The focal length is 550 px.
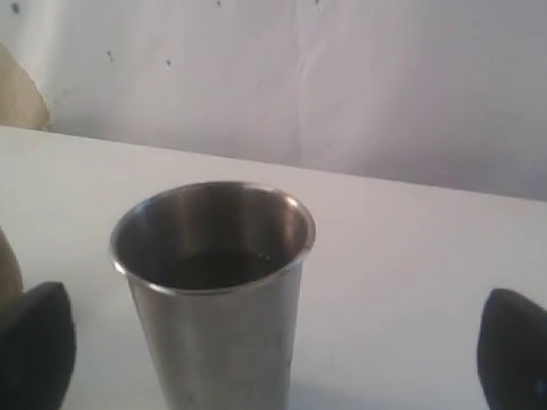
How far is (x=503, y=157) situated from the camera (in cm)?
57.2

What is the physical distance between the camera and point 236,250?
0.993 feet

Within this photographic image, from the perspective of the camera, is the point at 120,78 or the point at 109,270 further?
the point at 120,78

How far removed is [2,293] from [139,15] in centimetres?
39.7

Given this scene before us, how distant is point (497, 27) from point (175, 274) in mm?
399

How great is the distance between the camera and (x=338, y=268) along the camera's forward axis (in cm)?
42.7

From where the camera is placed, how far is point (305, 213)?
25.9 centimetres

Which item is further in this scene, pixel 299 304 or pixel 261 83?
pixel 261 83

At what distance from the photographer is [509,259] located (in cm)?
42.9

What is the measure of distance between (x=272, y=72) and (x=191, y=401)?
43.7 centimetres

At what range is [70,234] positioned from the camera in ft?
1.60

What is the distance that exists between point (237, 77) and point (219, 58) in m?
0.03

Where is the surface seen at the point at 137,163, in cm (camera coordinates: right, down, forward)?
(-15.3, -4.6, 62.3)

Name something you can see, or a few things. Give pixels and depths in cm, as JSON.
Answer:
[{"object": "tumbler", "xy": [214, 320], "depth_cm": 21.7}]

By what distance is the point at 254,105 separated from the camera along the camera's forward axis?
64.5cm

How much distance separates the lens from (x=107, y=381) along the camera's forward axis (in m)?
0.33

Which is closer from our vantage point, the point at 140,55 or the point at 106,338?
the point at 106,338

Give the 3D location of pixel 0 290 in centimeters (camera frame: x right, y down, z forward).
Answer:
(-17.6, 5.5, 36.1)
